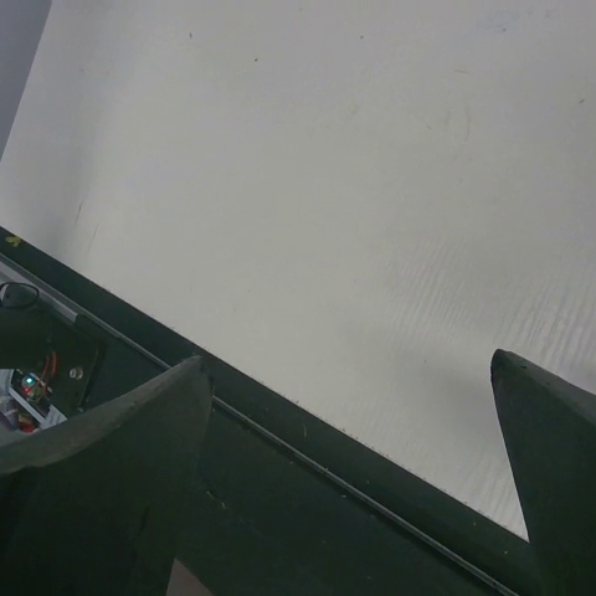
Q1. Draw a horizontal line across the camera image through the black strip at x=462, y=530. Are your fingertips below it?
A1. no

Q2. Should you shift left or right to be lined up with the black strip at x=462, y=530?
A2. right

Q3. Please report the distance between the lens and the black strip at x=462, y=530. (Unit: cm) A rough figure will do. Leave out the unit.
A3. 30

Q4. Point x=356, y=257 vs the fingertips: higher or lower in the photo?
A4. higher

